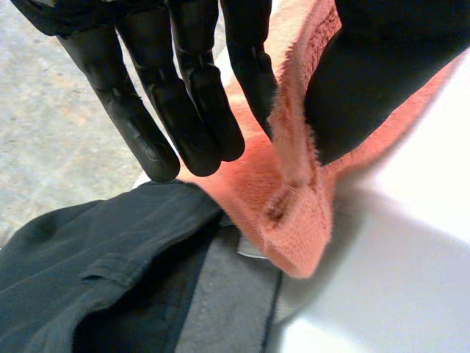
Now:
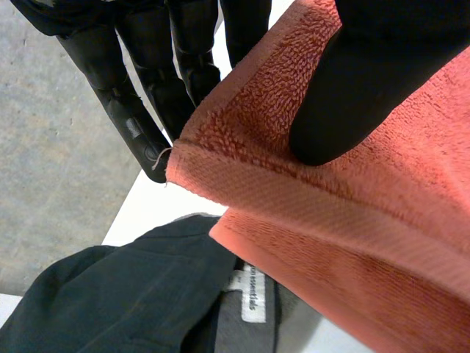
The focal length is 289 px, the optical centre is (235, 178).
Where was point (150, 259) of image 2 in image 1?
[147, 199]
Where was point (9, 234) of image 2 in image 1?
[24, 193]
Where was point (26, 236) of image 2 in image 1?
[41, 197]
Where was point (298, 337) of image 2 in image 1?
[309, 281]
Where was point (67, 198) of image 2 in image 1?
[84, 164]
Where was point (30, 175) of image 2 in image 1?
[50, 135]
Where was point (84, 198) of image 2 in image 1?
[101, 166]
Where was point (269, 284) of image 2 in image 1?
hidden
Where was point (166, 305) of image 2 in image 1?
[150, 232]
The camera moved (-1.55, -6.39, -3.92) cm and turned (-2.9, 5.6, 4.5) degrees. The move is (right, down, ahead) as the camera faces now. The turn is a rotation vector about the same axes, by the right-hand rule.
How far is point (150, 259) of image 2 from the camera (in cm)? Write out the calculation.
Match in image 1: (147, 199)
Lens distortion: small
Corrected for the turn = (147, 199) rotated by (2.9, -5.6, -4.5) degrees = (117, 193)
Shift in y = 193 - 259 = -66 px
Pixels from centre = 193 - 178 = 15 px
Depth = (focal length * move down - pixels from centre * move ahead) / shift = (289 * (-6.39) - 15 * (-3.92)) / (-66) = (-1846.71 - (-58.8)) / (-66) = -1787.91 / (-66) = 27.1 cm
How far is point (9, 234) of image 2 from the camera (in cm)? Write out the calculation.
Match in image 1: (24, 193)
Lens distortion: small
Corrected for the turn = (24, 193) rotated by (2.9, -5.6, -4.5) degrees = (-21, 198)
Shift in y = 198 - 234 = -36 px
Pixels from centre = 198 - 178 = 20 px
Depth = (focal length * move down - pixels from centre * move ahead) / shift = (289 * (-6.39) - 20 * (-3.92)) / (-36) = (-1846.71 - (-78.4)) / (-36) = -1768.31 / (-36) = 49.1 cm
